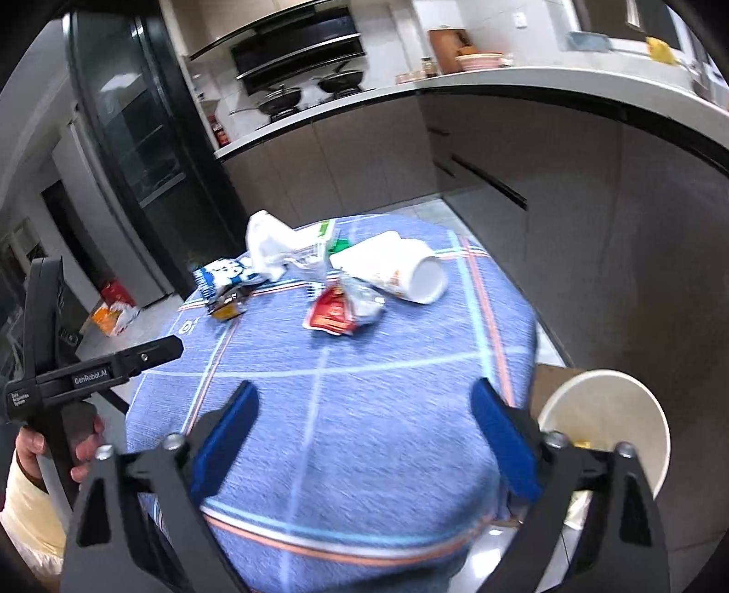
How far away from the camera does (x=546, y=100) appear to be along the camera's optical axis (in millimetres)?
415

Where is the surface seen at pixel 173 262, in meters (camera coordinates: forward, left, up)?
(1.085, 0.875, 0.161)

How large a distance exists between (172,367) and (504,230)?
107.4 centimetres

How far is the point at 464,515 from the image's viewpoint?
0.140 meters

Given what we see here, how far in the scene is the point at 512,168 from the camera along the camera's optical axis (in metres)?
0.717

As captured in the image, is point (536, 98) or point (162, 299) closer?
point (536, 98)

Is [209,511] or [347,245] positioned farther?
[347,245]

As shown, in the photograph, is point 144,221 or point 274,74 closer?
point 144,221

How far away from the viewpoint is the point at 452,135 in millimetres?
1102

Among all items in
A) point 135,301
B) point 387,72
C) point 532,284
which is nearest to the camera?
point 532,284

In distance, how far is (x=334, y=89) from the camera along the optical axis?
147.5 centimetres

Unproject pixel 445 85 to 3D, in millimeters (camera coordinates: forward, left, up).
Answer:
(896, -328, 869)

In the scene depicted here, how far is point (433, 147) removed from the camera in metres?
1.462

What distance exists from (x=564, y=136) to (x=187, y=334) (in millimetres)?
826

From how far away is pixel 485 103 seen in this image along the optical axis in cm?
68.8

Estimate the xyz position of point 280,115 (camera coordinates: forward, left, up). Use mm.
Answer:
(1534, 553, 1190)

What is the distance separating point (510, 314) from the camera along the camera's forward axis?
0.825 ft

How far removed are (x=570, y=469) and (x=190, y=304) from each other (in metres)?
0.575

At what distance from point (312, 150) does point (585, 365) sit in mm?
1667

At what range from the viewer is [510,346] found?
0.740ft

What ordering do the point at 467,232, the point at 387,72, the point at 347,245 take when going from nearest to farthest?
the point at 347,245
the point at 467,232
the point at 387,72

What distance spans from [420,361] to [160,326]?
2.135 m

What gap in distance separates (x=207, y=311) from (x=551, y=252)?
2.725ft
